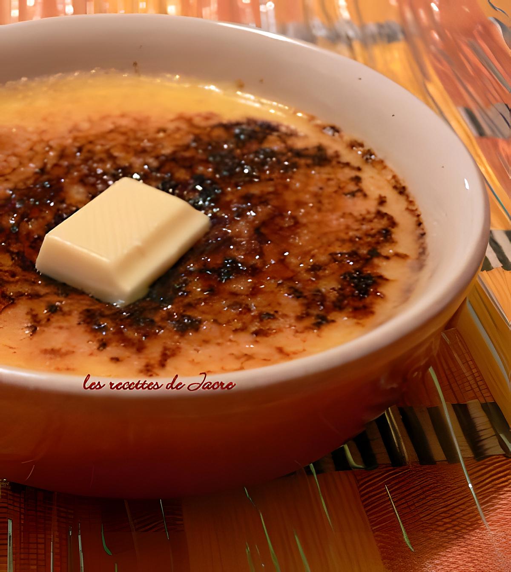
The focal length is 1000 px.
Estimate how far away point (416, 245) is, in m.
0.20
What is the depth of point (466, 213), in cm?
18.3
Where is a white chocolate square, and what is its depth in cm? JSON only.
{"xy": [121, 241], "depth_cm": 18.6}
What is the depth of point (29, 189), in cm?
20.9
